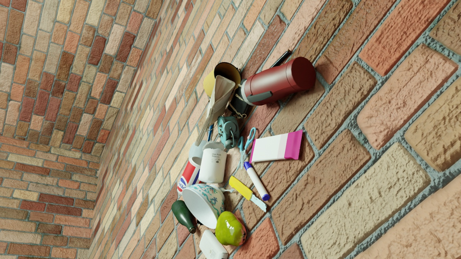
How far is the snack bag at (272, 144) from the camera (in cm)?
81.4
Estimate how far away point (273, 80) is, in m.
0.775
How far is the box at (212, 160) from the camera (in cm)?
102.7
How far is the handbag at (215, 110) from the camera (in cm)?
101.3
